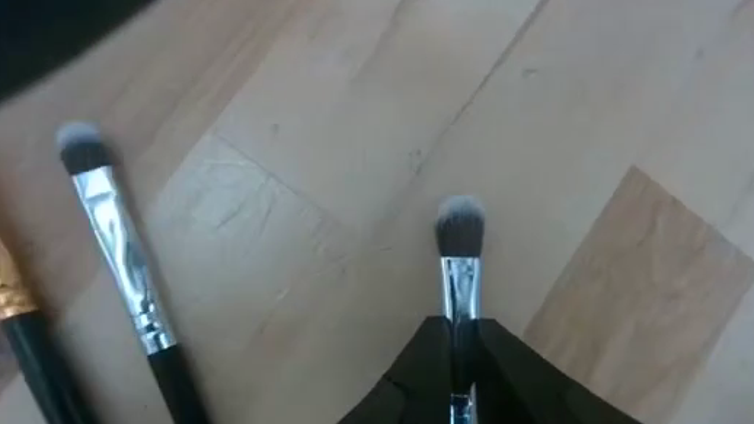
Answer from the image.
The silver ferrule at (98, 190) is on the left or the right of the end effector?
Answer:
left
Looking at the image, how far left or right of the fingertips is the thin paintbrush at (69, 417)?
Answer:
8.0 cm to the left
